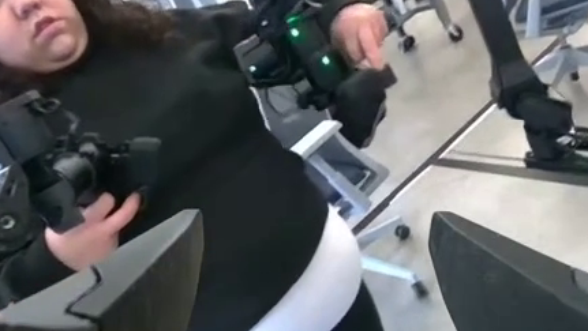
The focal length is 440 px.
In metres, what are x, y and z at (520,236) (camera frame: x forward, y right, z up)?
(1.742, 0.874, -0.273)

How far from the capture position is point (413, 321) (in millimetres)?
1649

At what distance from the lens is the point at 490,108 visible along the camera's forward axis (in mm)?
2708

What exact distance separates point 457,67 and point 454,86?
0.34m

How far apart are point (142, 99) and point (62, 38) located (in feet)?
0.38

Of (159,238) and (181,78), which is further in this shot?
(181,78)

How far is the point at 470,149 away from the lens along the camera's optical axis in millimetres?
2439

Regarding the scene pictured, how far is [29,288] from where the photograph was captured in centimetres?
37.1

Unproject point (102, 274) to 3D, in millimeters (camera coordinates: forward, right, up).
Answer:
(71, -31, -18)

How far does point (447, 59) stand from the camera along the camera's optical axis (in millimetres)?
3734

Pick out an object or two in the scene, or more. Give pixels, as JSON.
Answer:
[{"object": "person", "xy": [159, 145]}]

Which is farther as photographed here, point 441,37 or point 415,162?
point 441,37

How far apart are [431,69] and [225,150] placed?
11.470 feet

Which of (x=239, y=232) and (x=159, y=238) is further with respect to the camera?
(x=239, y=232)

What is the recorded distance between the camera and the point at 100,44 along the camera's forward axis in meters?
0.54

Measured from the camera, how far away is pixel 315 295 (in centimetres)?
64.2

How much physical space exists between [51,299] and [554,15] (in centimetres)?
255.5

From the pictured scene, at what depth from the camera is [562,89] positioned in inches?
96.77
